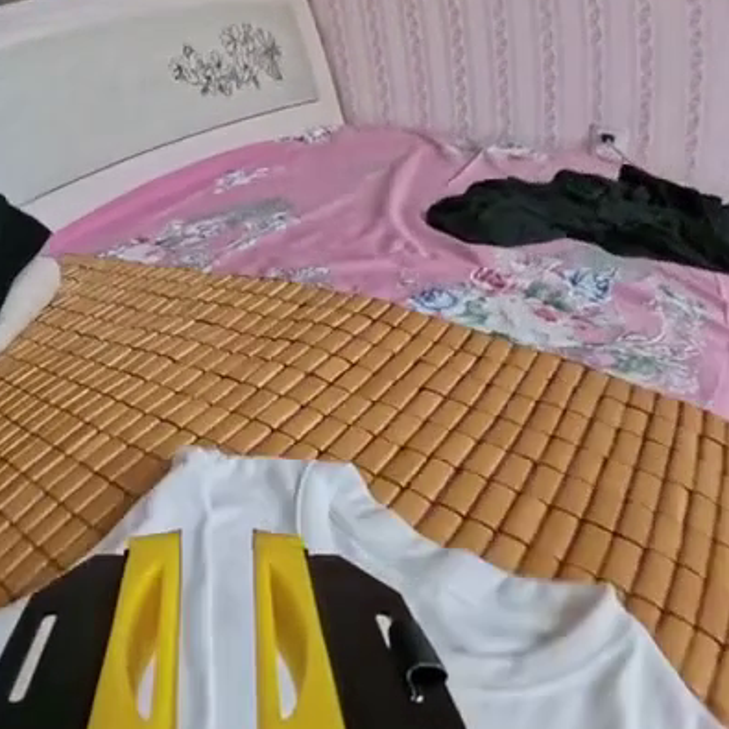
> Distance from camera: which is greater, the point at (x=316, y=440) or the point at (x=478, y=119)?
point at (x=478, y=119)
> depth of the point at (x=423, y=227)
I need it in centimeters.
84.5
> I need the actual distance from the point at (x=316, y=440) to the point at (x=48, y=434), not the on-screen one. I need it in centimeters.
27.1
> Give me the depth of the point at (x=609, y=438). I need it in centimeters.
43.3
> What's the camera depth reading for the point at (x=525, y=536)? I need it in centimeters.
34.4
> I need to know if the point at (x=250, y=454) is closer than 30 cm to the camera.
nope
